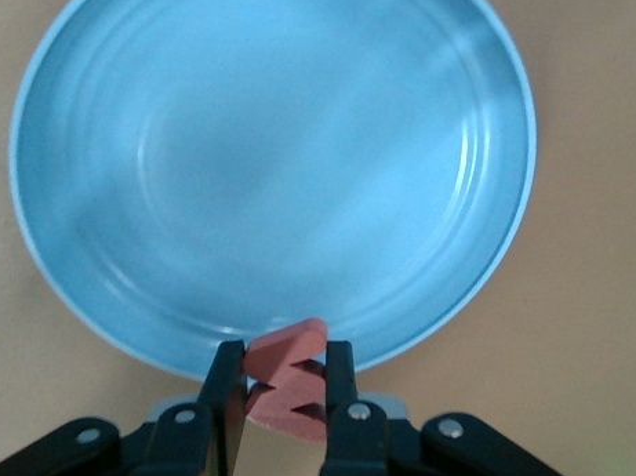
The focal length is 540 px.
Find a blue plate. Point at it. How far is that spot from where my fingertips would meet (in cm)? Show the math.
Where the fingertips would meet: pixel (285, 367), depth ≈ 16.4 cm
Blue plate: pixel (272, 129), depth ≈ 21.3 cm
Forward = object depth - fingertip depth = 21.3 - 16.4 = 4.9 cm
Right of the fingertips ≈ -0.8 cm
Down from the fingertips ≈ -7.7 cm
Straight-line distance = √(forward² + right² + down²) = √(4.9² + (-0.8)² + (-7.7)²) = 9.2 cm
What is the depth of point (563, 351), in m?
0.298
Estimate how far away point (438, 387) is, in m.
0.297
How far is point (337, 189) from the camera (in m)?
0.228
